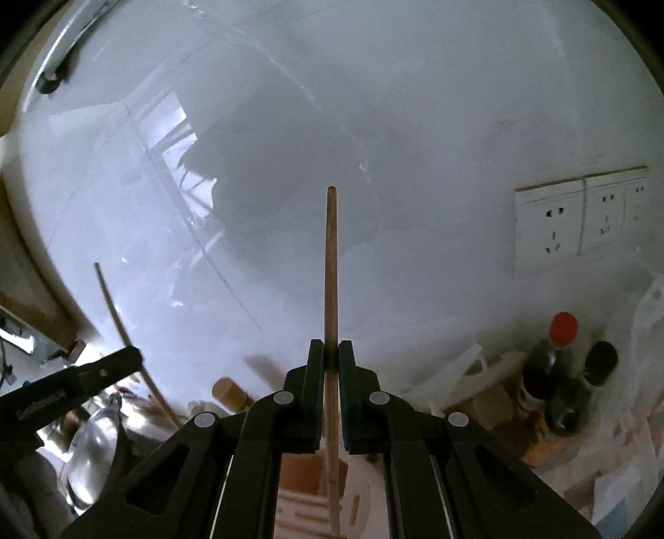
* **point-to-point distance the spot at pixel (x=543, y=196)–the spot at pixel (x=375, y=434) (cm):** 21.8
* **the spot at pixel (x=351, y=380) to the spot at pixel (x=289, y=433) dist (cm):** 3.1
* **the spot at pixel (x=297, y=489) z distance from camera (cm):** 17.4
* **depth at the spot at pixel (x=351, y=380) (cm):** 8.8
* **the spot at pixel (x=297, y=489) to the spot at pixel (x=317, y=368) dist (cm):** 17.5
